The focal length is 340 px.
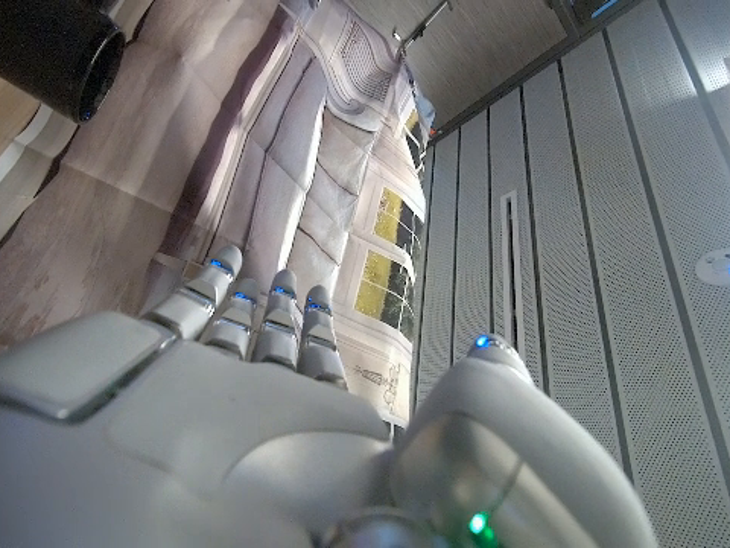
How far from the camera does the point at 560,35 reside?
2.133 m

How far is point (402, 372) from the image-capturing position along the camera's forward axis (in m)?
0.829

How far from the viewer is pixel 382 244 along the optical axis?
2.880ft

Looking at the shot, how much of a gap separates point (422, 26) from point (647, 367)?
1.998m

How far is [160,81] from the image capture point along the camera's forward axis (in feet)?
1.697

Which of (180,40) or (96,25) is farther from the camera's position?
(180,40)

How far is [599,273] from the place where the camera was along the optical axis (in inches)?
55.03

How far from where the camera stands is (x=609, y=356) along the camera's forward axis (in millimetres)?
1243

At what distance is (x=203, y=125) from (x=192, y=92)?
0.057m

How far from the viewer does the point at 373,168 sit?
0.949 meters

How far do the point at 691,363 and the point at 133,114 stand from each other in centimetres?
152.4

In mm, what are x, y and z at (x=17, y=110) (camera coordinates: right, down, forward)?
(-463, -202, 402)

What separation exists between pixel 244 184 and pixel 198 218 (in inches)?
4.54

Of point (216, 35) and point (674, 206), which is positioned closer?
point (216, 35)

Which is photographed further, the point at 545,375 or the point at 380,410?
the point at 545,375

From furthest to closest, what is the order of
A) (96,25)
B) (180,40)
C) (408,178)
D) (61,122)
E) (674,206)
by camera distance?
(674,206) > (408,178) > (180,40) > (61,122) > (96,25)

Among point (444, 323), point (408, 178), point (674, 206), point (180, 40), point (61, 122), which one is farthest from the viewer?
point (444, 323)

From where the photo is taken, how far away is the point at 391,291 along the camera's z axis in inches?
33.45

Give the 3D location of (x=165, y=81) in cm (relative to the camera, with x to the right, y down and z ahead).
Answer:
(-32.7, -29.0, 52.0)

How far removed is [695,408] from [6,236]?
1588mm

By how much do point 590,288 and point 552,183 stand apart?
22.56 inches

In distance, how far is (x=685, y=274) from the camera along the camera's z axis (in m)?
1.225

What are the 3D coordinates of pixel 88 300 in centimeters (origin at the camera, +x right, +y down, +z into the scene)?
(-39.3, 3.5, 43.5)
